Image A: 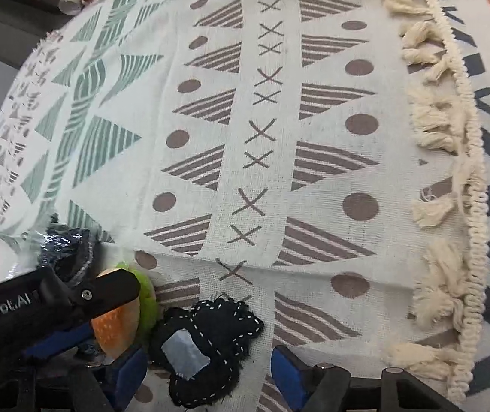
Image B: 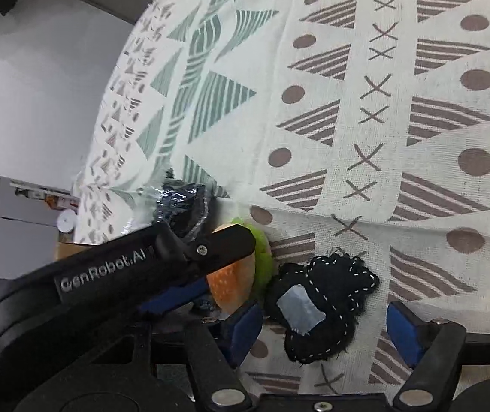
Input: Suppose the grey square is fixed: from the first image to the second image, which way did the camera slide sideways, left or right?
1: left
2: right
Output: 1: left
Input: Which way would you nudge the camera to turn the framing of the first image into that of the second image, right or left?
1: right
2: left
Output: 2: left
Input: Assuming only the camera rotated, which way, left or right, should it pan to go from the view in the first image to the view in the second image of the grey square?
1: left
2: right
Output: 1: left
